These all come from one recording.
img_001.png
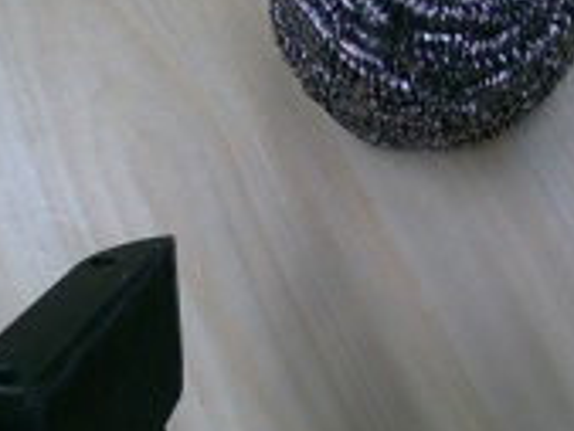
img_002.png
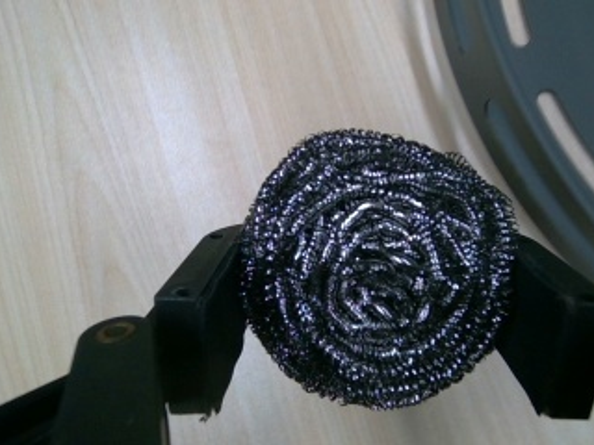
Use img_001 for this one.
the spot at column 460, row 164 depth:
15 centimeters.
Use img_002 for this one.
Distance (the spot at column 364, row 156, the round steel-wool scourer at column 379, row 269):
2 centimeters.
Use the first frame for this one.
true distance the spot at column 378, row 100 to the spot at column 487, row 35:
2 centimeters.
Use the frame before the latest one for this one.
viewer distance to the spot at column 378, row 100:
12 centimeters.
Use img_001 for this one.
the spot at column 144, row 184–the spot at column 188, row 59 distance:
3 centimeters.
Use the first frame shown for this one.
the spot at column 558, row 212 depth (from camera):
14 centimeters.
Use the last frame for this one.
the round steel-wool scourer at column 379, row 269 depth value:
6 centimeters.
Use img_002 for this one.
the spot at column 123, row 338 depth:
6 centimeters.
